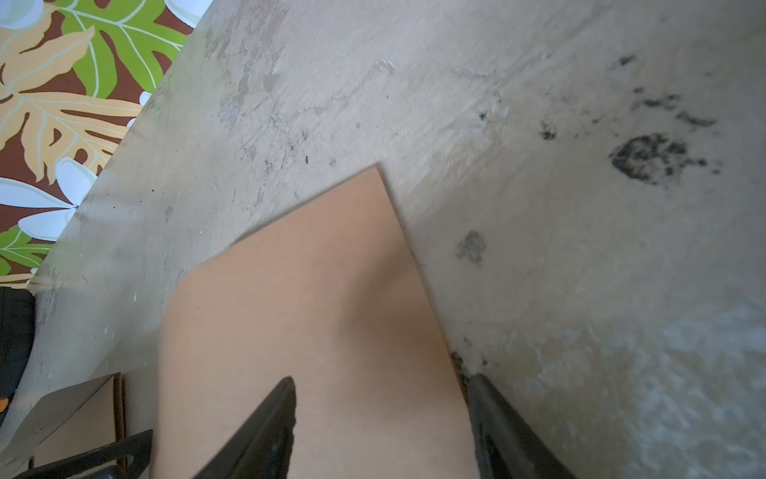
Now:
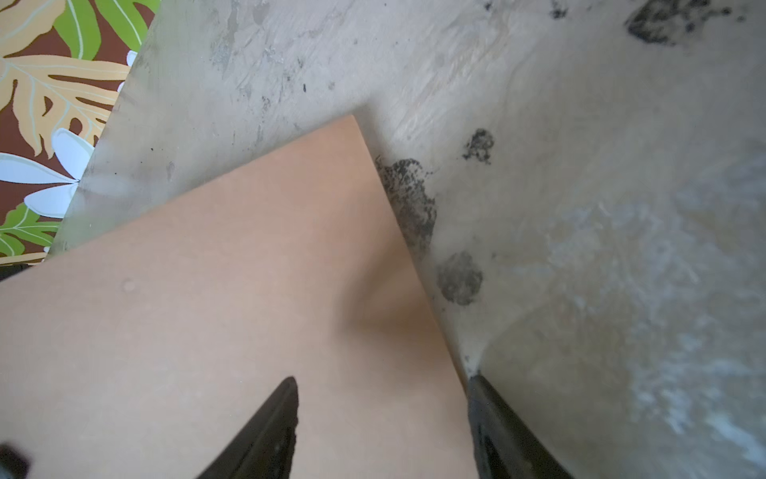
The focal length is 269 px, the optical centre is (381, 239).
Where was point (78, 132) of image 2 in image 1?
[82, 161]
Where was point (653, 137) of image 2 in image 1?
[639, 270]
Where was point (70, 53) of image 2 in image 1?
[85, 91]
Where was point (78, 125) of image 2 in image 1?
[84, 155]
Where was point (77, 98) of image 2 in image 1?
[86, 131]
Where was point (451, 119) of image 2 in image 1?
[445, 215]
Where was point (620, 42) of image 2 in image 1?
[605, 172]
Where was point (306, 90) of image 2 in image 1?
[308, 161]
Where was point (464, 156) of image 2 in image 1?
[457, 255]
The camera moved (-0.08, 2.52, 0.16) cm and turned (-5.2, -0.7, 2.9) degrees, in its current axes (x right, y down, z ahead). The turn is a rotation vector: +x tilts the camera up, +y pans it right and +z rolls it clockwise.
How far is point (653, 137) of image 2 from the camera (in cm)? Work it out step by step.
In image 1: (639, 270)
Lens distortion: small
With the camera's turn undone = (639, 270) rotated by (5.2, 0.7, -2.9) degrees = (645, 232)
Shift in y = 232 - 137 = 95 px
Pixels from centre = 232 - 239 = -7 px
Depth = (focal length * move down - pixels from centre * move ahead) / shift = (269 * 2.52 - (-7) * 0.16) / 95 = (677.88 - (-1.12)) / 95 = 679 / 95 = 7.1 cm
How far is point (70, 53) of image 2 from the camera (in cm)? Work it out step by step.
In image 1: (85, 91)
Lens distortion: small, but non-square pixels can throw off triangulation
Depth by eye: about 32.6 cm
